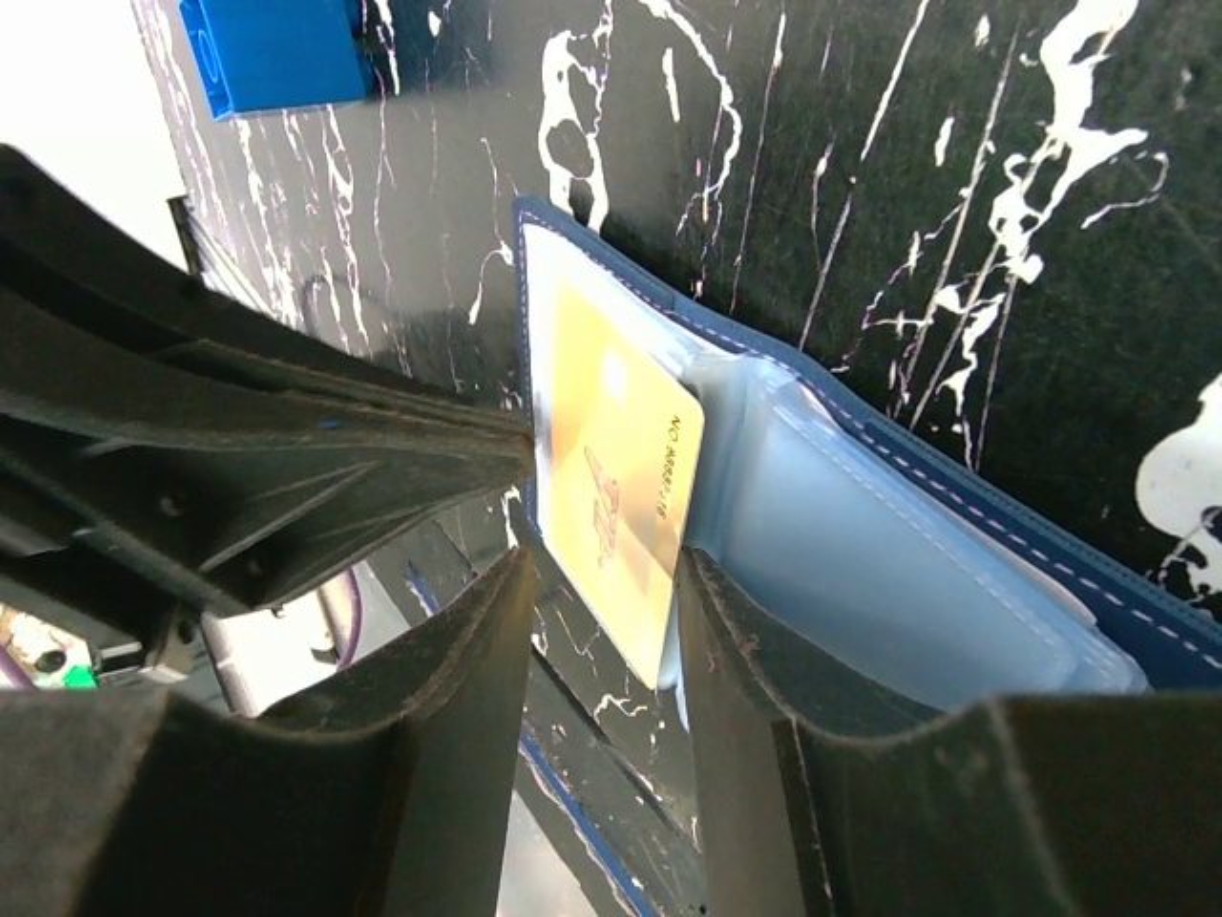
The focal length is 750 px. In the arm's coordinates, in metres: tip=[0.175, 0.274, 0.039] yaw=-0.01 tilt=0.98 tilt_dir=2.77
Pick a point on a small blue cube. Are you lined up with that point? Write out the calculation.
Small blue cube: pixel (270, 56)
Going straight down, the gripper lands at: (651, 544)
Error right in the picture: about -0.149 m
Error up in the picture: about 0.083 m
Picture right, in the arm's axes = (cos(yaw), sin(yaw)) = (cos(-0.01), sin(-0.01)) = (1.000, -0.010)
Picture up, in the arm's axes = (-sin(yaw), cos(yaw)) = (0.010, 1.000)
Move = error right * picture right + error up * picture up = -0.149 * (1.000, -0.010) + 0.083 * (0.010, 1.000) = (-0.148, 0.084) m
Target = tip + move = (0.175, 0.274) + (-0.148, 0.084) = (0.027, 0.358) m
Length of the move = sqrt((-0.148)^2 + 0.084^2) = 0.170 m
Lined up (within 0.02 m)? 0.170 >= 0.02, so no
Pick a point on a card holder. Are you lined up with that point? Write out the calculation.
Card holder: pixel (867, 539)
Going straight down, the gripper lands at: (651, 544)
Error right in the picture: about 0.047 m
Error up in the picture: about 0.030 m
Picture right, in the arm's axes = (cos(yaw), sin(yaw)) = (cos(-0.01), sin(-0.01)) = (1.000, -0.010)
Picture up, in the arm's axes = (-sin(yaw), cos(yaw)) = (0.010, 1.000)
Move = error right * picture right + error up * picture up = 0.047 * (1.000, -0.010) + 0.030 * (0.010, 1.000) = (0.047, 0.030) m
Target = tip + move = (0.175, 0.274) + (0.047, 0.030) = (0.222, 0.304) m
Length of the move = sqrt(0.047^2 + 0.030^2) = 0.056 m
Lined up (within 0.02 m)? 0.056 >= 0.02, so no
